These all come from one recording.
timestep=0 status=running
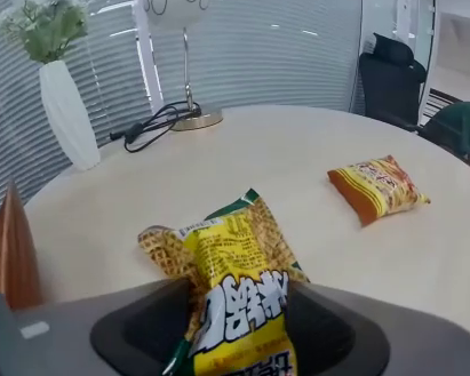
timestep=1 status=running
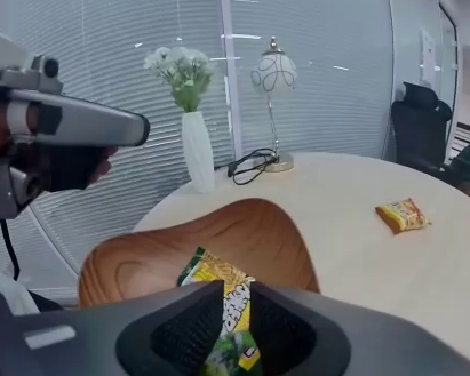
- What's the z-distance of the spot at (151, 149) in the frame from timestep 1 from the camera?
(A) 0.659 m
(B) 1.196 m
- (A)
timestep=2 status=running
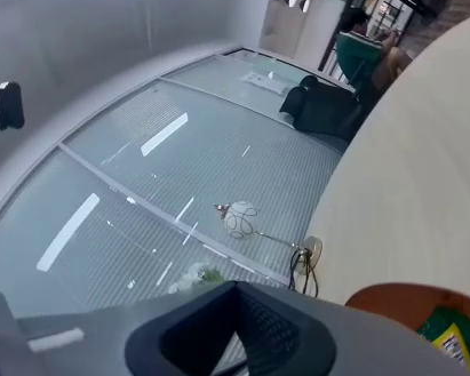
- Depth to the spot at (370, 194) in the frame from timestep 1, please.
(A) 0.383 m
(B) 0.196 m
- (A)
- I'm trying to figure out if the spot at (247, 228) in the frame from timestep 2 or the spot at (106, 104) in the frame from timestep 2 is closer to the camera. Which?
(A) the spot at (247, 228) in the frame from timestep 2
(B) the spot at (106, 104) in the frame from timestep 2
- (A)
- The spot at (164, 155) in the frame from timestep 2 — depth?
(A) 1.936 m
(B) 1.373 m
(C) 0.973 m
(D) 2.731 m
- (C)
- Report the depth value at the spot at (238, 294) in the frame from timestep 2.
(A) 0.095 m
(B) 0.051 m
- (A)
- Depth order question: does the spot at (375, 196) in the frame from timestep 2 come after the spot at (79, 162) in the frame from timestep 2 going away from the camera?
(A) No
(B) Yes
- (A)
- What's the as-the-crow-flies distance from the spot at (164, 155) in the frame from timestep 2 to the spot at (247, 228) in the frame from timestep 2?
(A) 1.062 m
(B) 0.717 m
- (B)
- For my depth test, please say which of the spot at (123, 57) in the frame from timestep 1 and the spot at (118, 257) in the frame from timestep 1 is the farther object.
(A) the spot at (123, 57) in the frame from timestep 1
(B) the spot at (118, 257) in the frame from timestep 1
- (A)
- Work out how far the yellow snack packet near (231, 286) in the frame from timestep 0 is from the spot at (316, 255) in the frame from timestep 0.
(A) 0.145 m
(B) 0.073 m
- (B)
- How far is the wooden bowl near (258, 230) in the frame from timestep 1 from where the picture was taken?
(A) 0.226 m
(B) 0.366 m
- (A)
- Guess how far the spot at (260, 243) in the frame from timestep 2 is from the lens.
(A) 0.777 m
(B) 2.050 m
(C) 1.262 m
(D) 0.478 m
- (A)
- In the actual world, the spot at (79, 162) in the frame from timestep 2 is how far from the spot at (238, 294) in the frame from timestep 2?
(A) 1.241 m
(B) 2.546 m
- (A)
